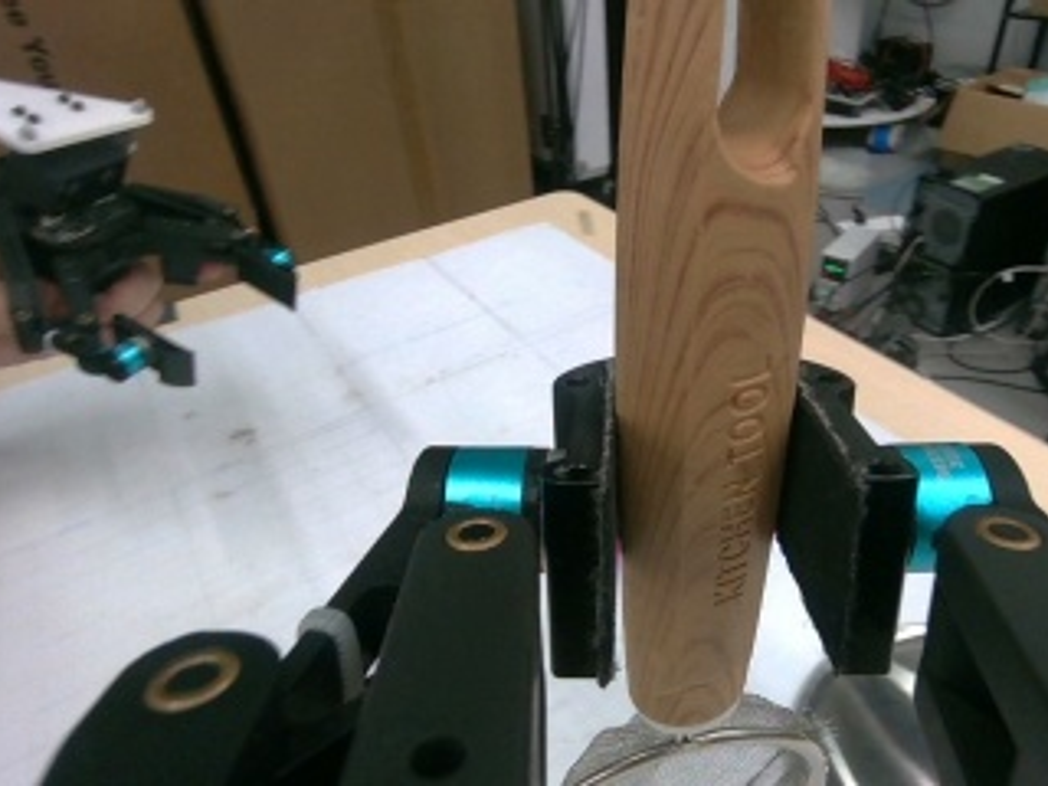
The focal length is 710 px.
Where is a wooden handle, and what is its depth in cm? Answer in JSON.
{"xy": [722, 155], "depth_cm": 7.3}
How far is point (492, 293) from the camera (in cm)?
62.0
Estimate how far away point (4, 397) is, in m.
0.518
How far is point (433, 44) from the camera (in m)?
1.855
